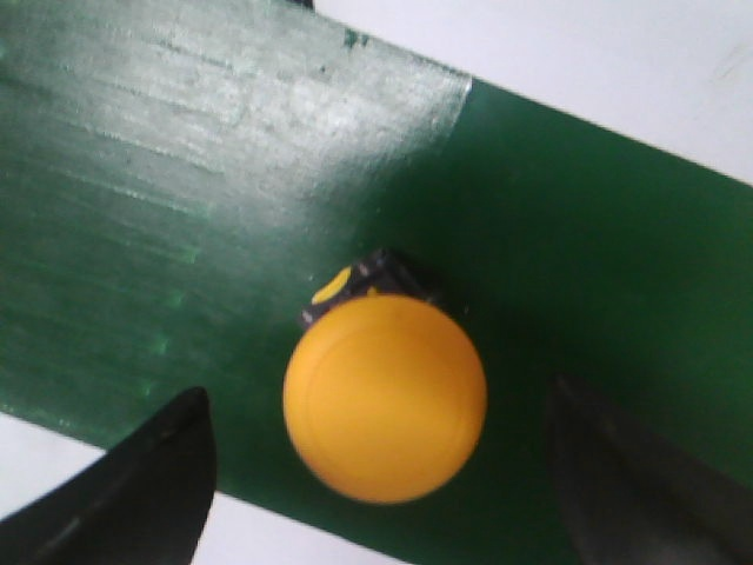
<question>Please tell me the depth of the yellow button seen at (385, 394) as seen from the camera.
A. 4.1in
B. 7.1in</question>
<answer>A</answer>
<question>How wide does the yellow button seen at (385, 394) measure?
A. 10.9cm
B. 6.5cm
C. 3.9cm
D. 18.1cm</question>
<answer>C</answer>
